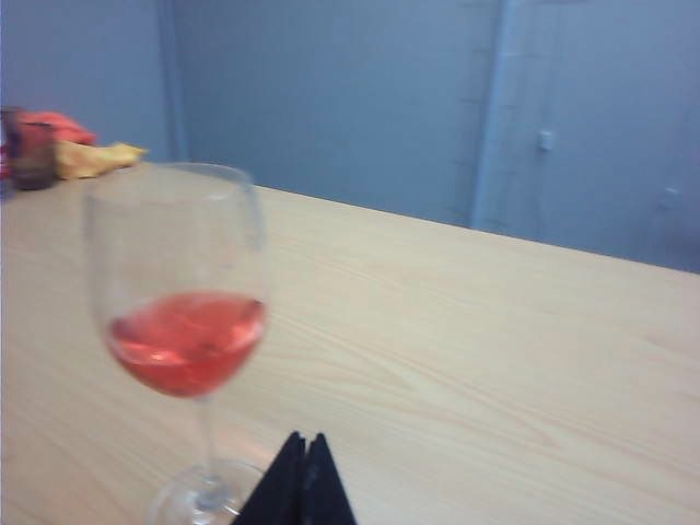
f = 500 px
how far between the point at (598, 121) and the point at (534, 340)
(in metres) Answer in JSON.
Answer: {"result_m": 1.41}
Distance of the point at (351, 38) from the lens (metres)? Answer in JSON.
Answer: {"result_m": 1.91}
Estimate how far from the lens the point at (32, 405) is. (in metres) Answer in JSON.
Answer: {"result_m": 0.37}
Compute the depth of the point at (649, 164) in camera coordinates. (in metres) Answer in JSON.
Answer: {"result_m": 1.59}
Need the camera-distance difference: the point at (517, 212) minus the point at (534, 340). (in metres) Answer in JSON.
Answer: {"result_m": 1.40}
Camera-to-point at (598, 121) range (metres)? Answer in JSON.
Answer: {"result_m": 1.62}
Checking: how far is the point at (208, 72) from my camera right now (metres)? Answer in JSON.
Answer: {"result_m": 2.31}
